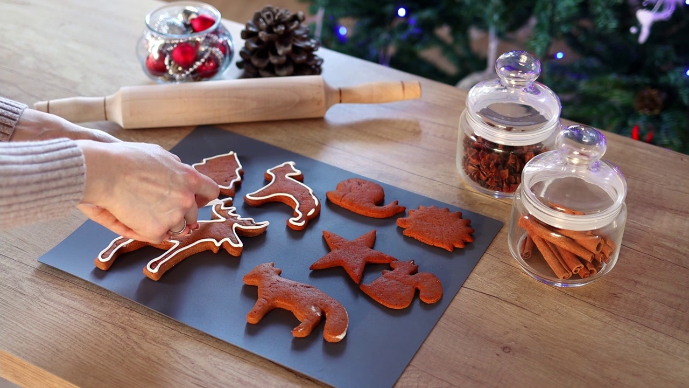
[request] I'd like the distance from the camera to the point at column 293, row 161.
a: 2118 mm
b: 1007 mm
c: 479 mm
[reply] b
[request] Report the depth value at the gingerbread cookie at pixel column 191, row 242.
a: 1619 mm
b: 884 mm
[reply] b
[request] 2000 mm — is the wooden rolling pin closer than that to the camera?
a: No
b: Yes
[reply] b
